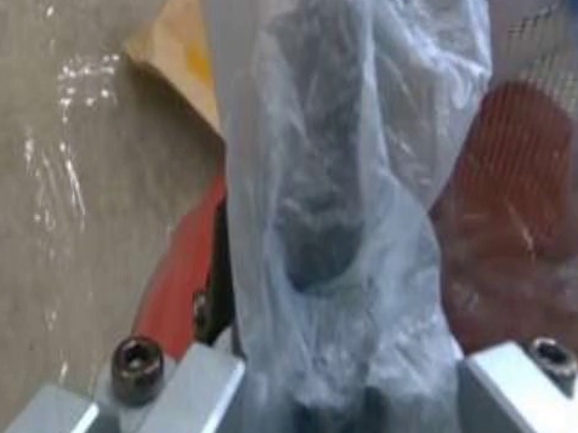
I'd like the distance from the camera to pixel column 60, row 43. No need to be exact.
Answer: ~53 cm
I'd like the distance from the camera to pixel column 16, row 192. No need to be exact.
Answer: ~46 cm
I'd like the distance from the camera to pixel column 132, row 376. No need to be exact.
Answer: ~9 cm
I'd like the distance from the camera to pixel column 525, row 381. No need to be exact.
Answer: ~9 cm
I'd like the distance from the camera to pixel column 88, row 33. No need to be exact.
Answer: ~55 cm
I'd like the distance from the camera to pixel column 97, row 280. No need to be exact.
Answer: ~47 cm
